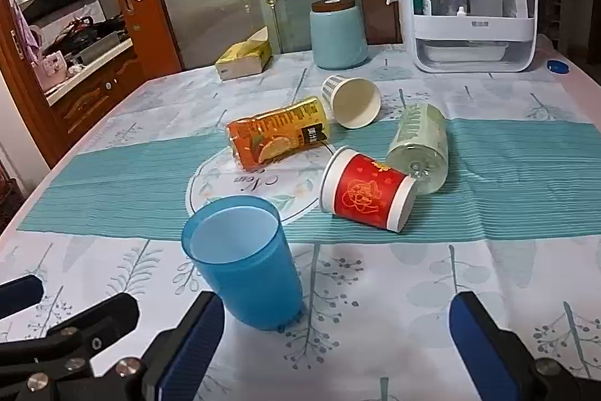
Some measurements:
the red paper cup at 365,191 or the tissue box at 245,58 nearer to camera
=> The red paper cup.
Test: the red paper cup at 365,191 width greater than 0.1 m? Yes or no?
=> No.
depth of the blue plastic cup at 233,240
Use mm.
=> 220 mm.
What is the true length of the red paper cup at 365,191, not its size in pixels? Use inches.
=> 3 in.
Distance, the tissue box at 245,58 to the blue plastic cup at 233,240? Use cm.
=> 58 cm.
